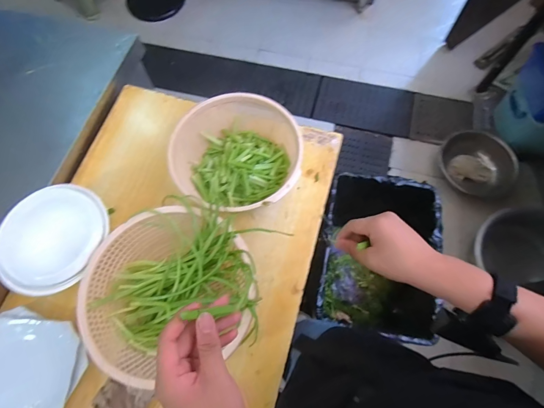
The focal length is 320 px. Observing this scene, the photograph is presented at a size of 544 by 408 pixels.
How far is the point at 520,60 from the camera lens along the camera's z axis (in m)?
1.578

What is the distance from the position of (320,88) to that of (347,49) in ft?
1.524

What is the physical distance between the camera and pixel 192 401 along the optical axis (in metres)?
0.283

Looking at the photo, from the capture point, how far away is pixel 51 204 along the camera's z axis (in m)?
0.655

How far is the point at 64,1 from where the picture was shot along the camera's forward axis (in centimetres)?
205.9

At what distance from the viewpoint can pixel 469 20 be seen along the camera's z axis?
5.712 ft

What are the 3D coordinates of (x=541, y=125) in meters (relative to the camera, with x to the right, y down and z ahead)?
(1.123, -0.327, 1.355)

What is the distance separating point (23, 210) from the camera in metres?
0.645

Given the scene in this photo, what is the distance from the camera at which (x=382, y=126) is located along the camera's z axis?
5.671 ft

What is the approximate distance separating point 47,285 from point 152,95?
51.4 centimetres

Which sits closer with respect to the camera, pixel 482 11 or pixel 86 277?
pixel 86 277

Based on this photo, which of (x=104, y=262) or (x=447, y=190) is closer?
(x=104, y=262)

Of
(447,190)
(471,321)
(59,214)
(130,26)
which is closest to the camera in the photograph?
(471,321)

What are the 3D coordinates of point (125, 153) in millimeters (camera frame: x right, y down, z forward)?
(-369, -129, 821)

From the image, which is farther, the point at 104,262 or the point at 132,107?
the point at 132,107

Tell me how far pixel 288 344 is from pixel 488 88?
1.806 meters

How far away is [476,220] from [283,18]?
1589mm

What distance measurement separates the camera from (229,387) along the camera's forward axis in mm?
293

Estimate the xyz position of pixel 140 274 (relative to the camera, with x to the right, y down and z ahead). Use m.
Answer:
(-0.246, 0.131, 0.608)

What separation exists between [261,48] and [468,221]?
152.9 cm

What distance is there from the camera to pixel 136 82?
96.2 centimetres

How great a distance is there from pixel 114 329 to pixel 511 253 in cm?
151.6

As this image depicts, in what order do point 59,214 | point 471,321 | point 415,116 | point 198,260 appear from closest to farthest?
1. point 471,321
2. point 198,260
3. point 59,214
4. point 415,116
